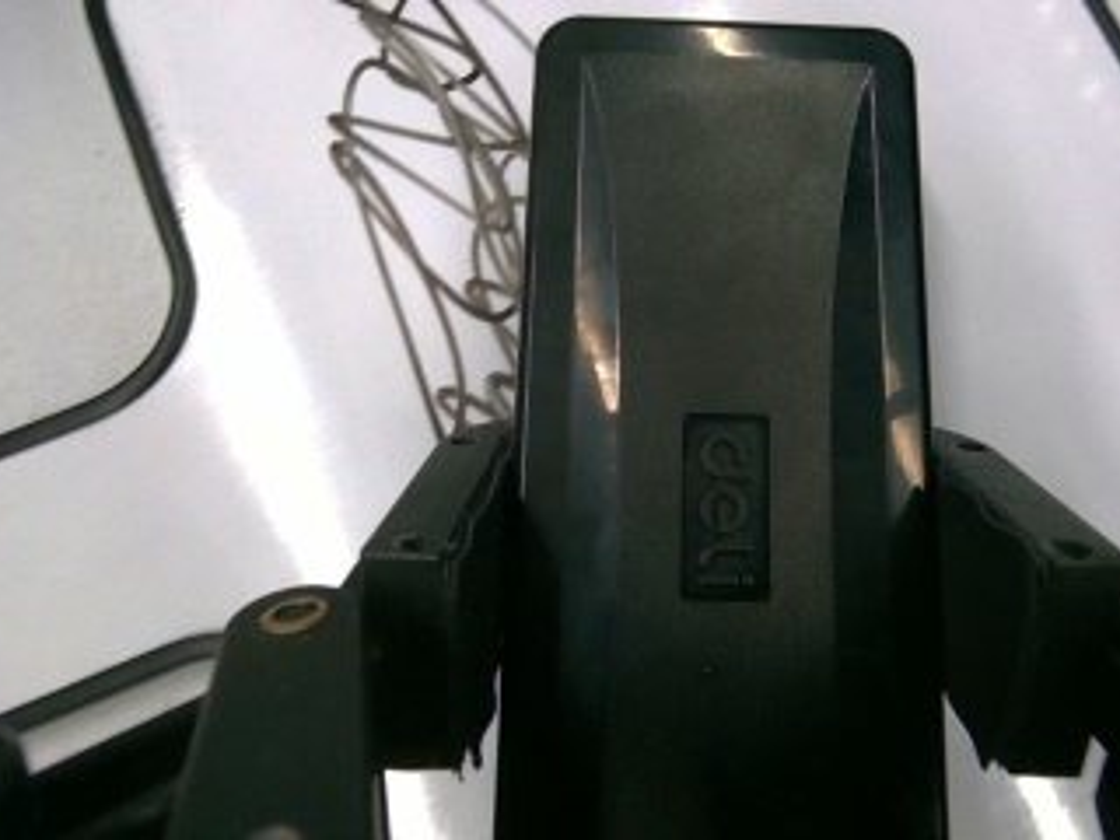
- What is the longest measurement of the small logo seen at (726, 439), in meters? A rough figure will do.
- Best guess, 0.02 meters.
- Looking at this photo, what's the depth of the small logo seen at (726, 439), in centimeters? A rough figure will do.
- Depth: 8 centimeters.
